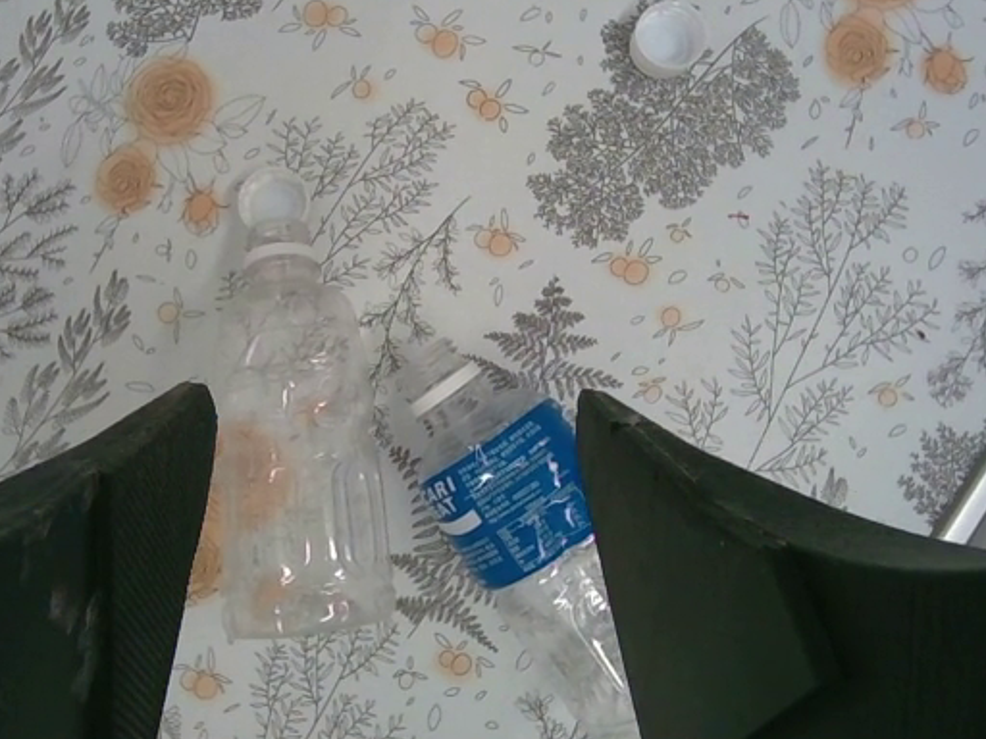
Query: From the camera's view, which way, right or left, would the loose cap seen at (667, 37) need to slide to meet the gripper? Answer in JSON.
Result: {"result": "left"}
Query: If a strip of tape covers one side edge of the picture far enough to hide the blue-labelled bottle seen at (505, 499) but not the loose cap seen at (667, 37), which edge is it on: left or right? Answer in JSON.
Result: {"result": "left"}
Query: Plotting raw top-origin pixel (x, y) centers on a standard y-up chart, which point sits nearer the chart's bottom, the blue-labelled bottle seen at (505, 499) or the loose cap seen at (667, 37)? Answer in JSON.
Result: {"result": "the loose cap"}
